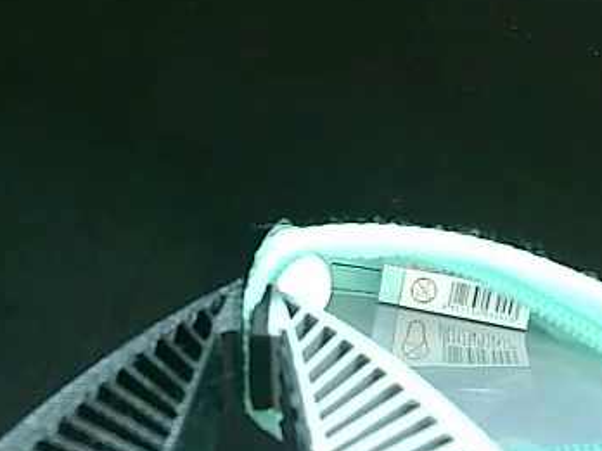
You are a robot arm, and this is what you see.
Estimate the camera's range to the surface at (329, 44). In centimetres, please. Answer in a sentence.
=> The z-distance from the camera to the surface at (329, 44) is 28.5 cm.
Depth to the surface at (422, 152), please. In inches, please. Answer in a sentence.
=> The distance from the camera to the surface at (422, 152) is 11.2 in.
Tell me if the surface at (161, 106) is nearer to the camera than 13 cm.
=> no
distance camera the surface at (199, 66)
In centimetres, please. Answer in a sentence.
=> The camera is separated from the surface at (199, 66) by 27.7 cm.
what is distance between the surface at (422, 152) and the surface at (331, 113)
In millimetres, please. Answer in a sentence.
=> The vector from the surface at (422, 152) to the surface at (331, 113) has a length of 37 mm.
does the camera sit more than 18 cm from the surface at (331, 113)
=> yes
